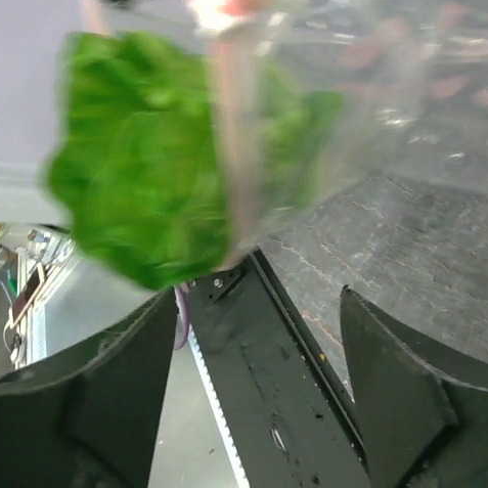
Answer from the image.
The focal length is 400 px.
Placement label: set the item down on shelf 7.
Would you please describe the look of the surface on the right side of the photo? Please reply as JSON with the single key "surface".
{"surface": "dark grey with a mottled, veined pattern"}
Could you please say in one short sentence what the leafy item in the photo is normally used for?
It is normally eaten, often in salads or sandwiches.
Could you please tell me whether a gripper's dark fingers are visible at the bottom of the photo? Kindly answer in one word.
Yes
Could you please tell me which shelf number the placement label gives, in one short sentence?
The label gives shelf 7.
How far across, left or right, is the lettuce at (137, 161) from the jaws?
4.5 cm to the left.
